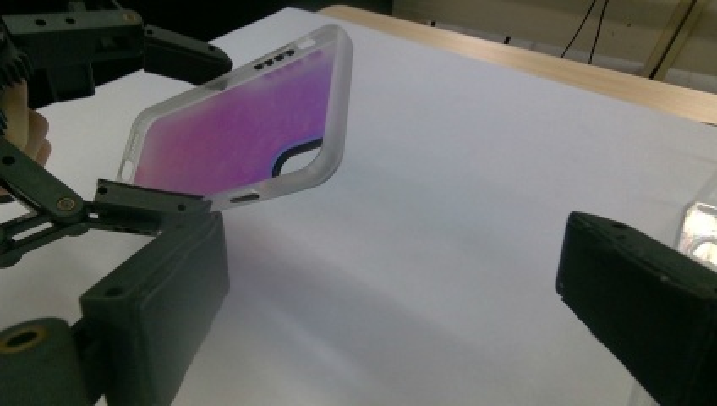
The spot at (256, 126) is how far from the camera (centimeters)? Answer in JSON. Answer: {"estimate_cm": 16.3}
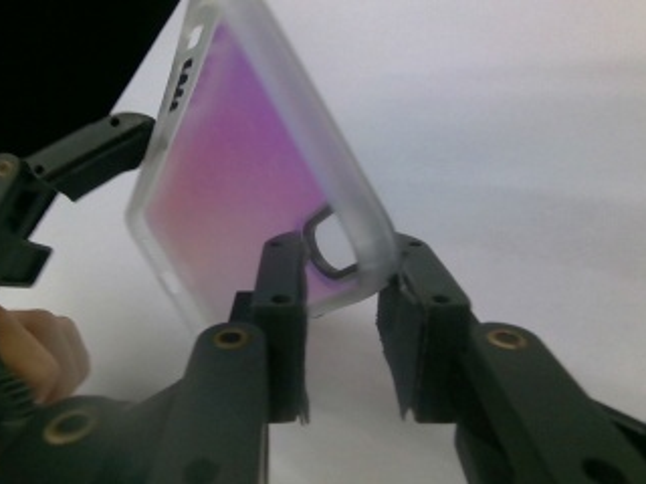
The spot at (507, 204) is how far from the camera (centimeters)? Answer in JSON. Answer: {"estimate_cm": 19.6}
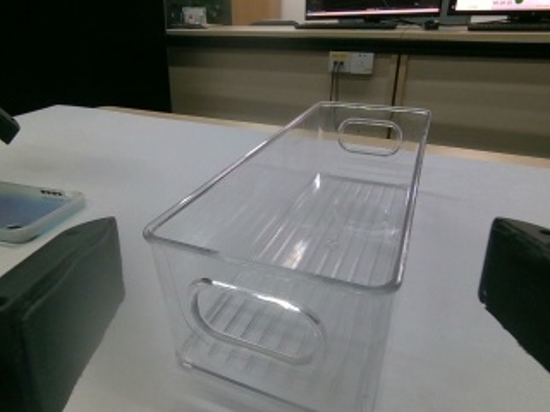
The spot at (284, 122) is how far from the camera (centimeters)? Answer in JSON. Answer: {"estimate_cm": 165.3}
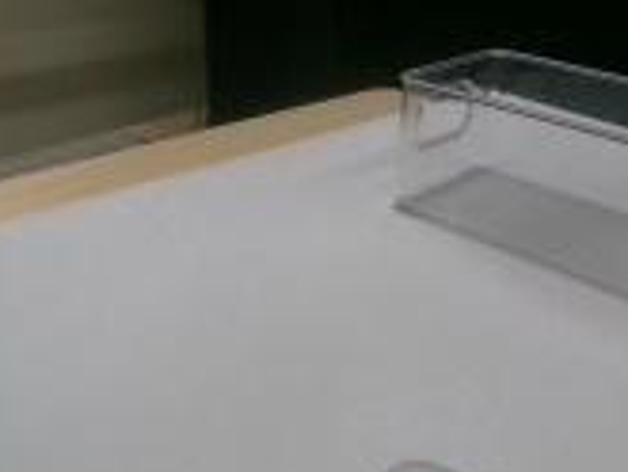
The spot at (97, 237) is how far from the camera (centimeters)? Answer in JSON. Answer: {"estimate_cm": 40.5}
